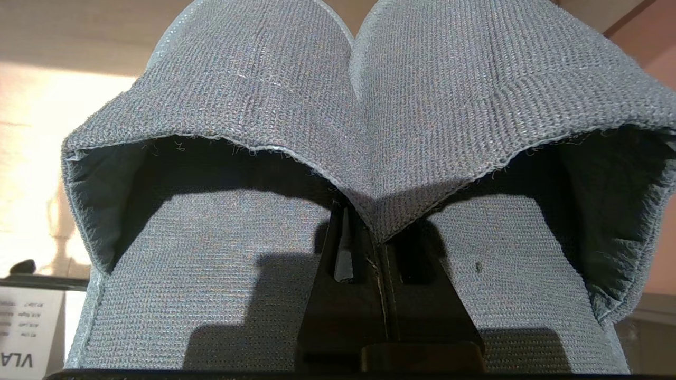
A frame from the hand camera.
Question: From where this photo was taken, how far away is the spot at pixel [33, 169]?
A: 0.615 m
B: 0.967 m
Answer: A: 0.615 m

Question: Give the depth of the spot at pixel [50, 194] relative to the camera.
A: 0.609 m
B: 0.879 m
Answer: A: 0.609 m

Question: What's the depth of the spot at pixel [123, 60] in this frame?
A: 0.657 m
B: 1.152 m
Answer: A: 0.657 m

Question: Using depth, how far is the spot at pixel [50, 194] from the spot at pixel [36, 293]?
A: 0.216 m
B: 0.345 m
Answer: B: 0.345 m

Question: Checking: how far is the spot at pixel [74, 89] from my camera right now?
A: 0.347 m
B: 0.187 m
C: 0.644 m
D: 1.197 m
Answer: C: 0.644 m

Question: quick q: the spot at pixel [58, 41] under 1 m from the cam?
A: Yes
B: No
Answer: A: Yes

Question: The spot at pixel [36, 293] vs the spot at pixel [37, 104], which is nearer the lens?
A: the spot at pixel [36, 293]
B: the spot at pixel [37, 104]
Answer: A: the spot at pixel [36, 293]

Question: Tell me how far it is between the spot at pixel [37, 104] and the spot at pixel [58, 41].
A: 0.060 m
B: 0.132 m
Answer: B: 0.132 m

